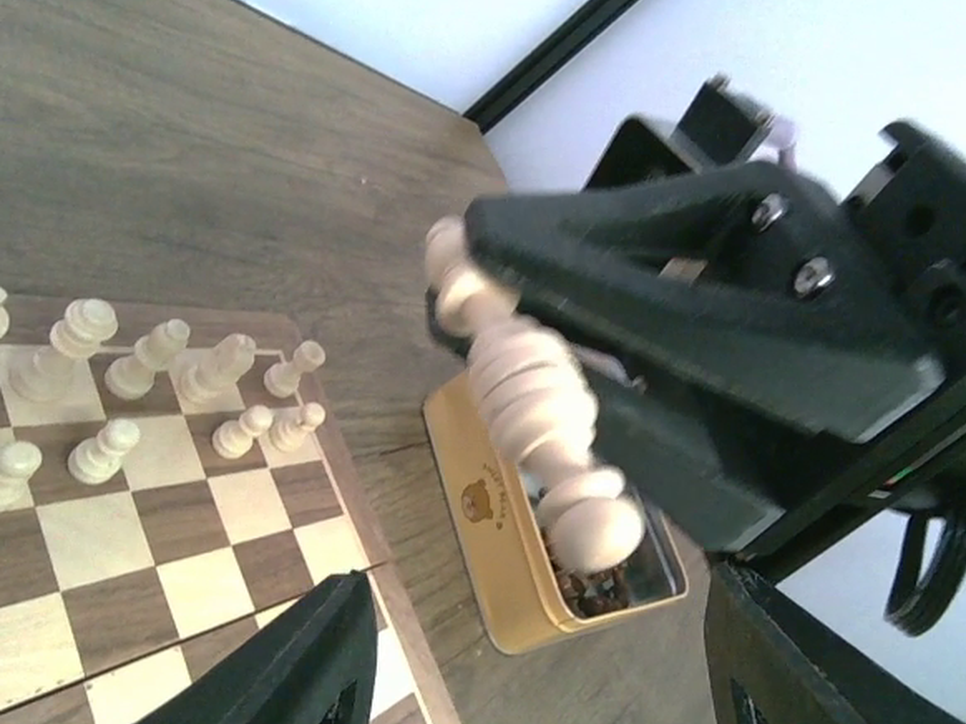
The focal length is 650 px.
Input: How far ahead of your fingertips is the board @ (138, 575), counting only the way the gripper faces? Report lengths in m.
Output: 0.104 m.
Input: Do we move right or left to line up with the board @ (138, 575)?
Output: Left.
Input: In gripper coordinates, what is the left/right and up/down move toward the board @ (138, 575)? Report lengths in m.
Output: Left 0.142 m, down 0.089 m.
